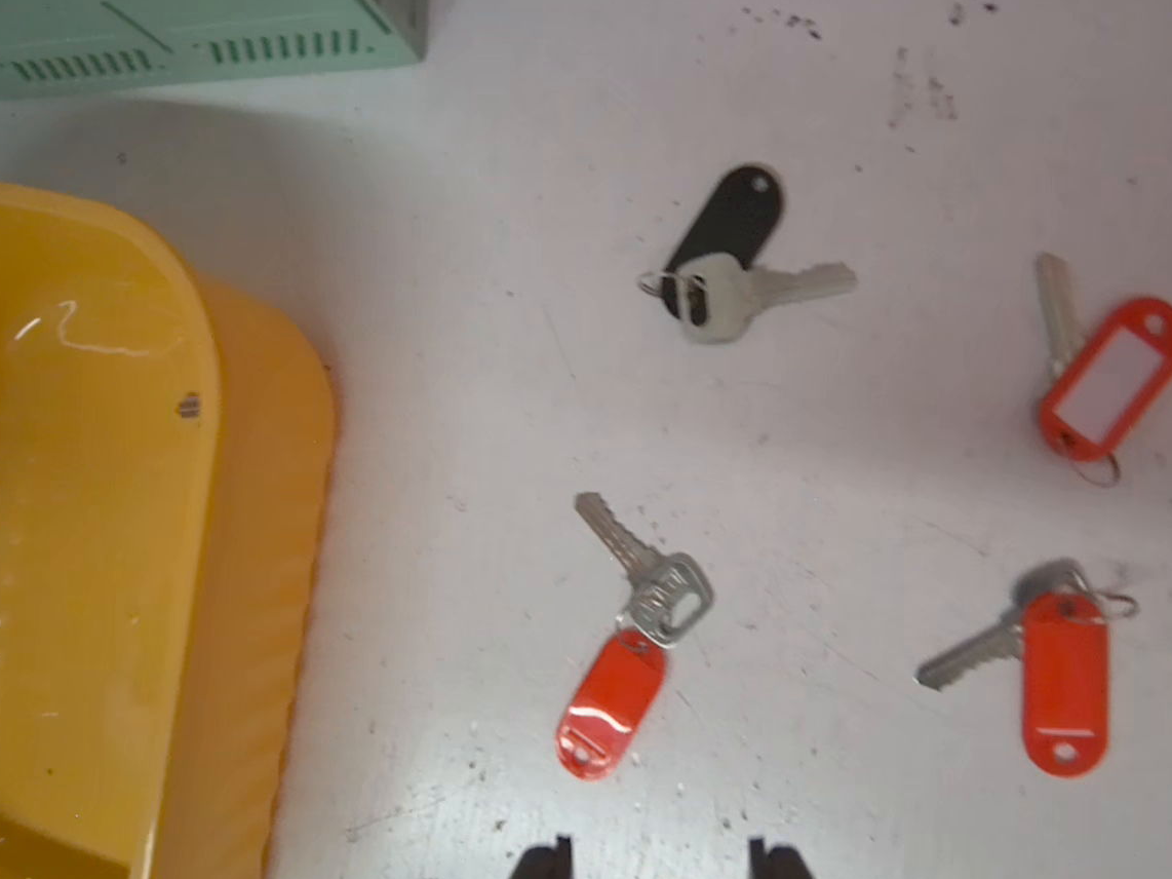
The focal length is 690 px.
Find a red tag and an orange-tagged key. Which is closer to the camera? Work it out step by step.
Red tag: at (608, 709), depth ≈ 22.1 cm
Orange-tagged key: at (1128, 361), depth ≈ 19.5 cm
Compare the depths: 19.5 < 22.1
Closer: orange-tagged key
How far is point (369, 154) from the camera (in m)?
0.241
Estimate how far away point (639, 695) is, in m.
0.219
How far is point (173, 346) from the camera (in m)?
0.251
